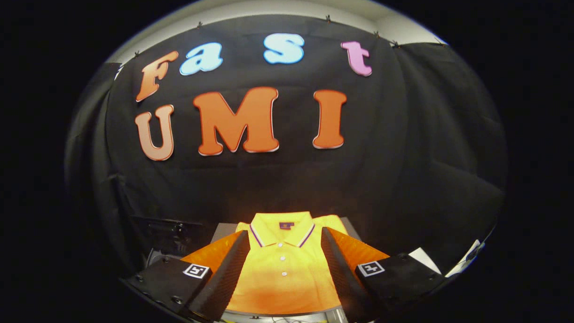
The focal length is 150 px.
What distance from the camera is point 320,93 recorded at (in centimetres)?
65.3

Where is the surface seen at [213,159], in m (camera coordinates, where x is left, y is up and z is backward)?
(0.353, 0.015, -0.671)

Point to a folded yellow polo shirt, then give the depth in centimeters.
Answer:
[282,263], 23.3 centimeters

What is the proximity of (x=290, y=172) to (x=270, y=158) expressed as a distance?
0.13 m

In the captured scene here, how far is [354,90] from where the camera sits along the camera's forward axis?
2.182ft

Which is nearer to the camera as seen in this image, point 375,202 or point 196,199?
point 196,199

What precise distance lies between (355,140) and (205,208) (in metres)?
0.93

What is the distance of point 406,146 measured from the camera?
76.7 cm

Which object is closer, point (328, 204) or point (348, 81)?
point (348, 81)

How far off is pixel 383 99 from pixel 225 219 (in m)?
1.24

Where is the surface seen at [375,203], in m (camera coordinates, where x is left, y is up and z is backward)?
(-0.627, -0.332, -0.894)

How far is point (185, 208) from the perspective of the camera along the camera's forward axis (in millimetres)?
716

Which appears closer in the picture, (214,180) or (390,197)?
(214,180)

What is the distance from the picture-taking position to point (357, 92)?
26.30 inches

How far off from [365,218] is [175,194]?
4.212 ft

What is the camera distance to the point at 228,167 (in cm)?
69.4

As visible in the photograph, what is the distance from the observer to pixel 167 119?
22.55 inches

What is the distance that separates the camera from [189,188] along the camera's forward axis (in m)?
0.69
